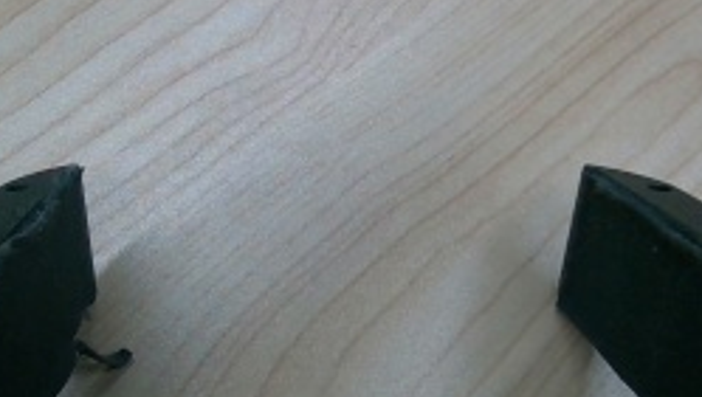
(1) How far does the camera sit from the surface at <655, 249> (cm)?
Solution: 7.9 centimetres.
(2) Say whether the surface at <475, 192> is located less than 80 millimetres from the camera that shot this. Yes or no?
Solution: No.
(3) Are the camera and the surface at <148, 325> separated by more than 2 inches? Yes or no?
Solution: Yes.
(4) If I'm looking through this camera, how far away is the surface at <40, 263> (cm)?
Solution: 7.1 centimetres.
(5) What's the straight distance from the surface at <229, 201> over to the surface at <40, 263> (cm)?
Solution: 3.9 centimetres.
